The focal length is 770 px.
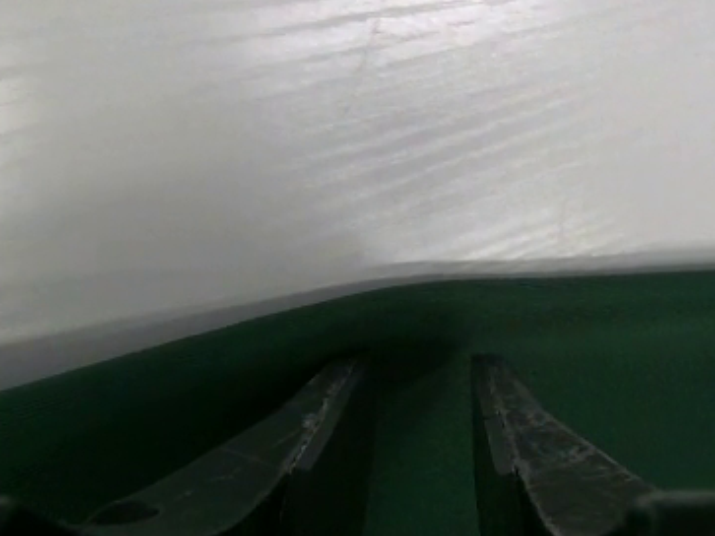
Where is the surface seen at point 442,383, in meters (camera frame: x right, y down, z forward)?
(0.018, 0.024, 0.160)

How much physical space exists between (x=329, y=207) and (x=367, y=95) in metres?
0.021

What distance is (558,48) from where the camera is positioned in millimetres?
145

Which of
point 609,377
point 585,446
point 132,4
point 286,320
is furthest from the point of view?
point 609,377

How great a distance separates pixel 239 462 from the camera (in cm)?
9.3

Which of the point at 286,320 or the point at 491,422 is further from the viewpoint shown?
the point at 286,320

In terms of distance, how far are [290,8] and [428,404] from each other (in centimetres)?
8.2

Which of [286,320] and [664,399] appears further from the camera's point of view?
[664,399]

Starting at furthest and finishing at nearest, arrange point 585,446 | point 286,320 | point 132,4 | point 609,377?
1. point 609,377
2. point 286,320
3. point 132,4
4. point 585,446

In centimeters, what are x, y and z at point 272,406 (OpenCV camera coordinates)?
(-1.6, 2.7, 14.9)

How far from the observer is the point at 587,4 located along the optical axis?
0.145 m

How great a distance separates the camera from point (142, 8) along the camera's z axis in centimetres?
12.4

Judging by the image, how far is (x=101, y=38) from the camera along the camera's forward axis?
0.123 meters

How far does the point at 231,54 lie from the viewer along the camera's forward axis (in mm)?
129

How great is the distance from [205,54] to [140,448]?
0.070 m

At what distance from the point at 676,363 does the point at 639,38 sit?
7.8 centimetres

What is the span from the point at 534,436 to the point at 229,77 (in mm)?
76

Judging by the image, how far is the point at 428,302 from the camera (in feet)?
0.499

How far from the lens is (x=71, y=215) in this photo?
0.129 m

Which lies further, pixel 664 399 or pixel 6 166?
pixel 664 399

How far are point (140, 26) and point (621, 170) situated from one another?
3.79 inches

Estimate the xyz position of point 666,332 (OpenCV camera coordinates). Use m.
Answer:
(0.074, 0.015, 0.177)

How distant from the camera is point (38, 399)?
0.441ft
